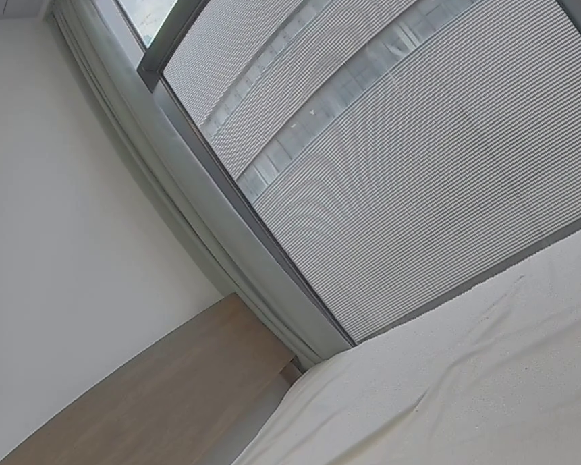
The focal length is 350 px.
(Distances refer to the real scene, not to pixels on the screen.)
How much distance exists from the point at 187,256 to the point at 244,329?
1.437 ft

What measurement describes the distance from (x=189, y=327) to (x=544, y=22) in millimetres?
1594

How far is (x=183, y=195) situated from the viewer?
1502 mm

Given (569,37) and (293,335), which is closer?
(569,37)

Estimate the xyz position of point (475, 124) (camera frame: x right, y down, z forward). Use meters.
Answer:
(0.564, -0.372, 1.016)

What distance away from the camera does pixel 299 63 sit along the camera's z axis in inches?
51.83

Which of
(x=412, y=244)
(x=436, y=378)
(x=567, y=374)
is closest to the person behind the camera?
(x=567, y=374)

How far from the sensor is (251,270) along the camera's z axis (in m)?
1.42

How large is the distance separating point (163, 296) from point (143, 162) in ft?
1.96

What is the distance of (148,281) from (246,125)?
738 millimetres

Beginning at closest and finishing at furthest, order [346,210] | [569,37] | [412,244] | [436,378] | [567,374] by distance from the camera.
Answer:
[567,374] → [436,378] → [569,37] → [412,244] → [346,210]

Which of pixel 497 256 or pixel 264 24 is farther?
pixel 264 24

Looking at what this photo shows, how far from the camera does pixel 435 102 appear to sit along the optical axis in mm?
1076

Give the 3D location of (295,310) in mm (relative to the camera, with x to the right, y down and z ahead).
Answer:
(11, 307, 1397)

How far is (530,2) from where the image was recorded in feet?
2.73

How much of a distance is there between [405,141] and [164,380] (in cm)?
115.1

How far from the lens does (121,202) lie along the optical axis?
158.7cm

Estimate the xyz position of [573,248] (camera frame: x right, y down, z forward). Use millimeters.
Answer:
(668, 11, 658)

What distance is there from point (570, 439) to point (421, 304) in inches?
40.01

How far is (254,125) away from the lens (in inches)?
59.02

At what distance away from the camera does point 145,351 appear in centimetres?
119.1

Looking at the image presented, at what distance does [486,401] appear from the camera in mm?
425
